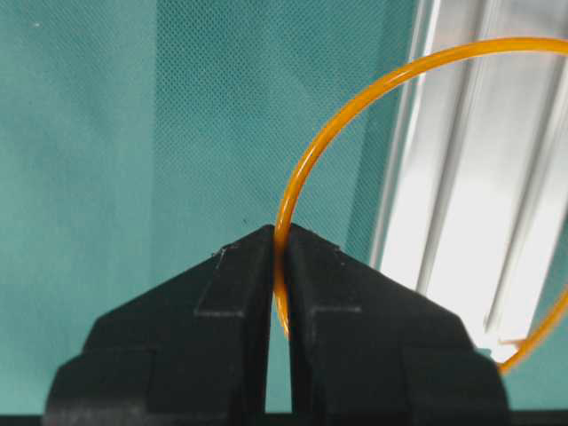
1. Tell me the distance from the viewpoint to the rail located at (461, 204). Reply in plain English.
Looking through the camera, the rail located at (461, 204) is about 207 mm away.
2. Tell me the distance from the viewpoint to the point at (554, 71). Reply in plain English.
Looking through the camera, the point at (554, 71) is about 188 mm away.
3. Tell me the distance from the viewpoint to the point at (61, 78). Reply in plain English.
Looking through the camera, the point at (61, 78) is about 223 mm away.
